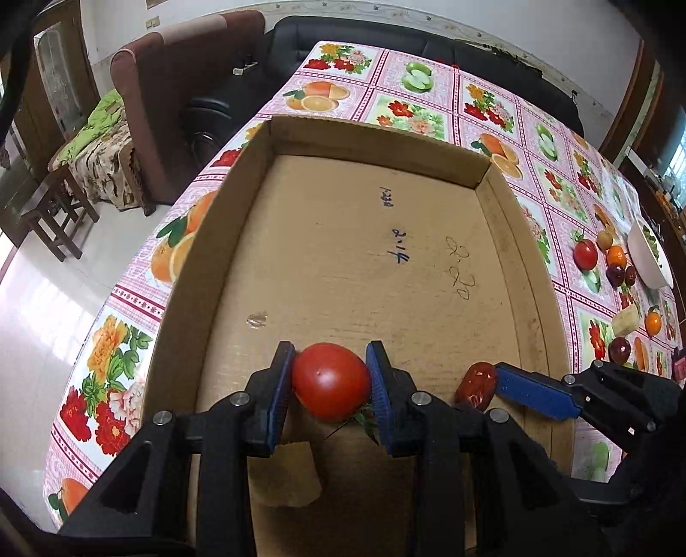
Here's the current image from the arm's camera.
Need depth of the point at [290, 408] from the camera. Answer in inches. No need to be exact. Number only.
4

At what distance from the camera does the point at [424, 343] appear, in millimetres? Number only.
135

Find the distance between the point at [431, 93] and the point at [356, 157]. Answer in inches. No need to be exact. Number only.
9

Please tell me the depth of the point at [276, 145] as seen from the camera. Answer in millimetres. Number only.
204

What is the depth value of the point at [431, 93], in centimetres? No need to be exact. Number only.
29

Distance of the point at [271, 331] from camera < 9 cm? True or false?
false

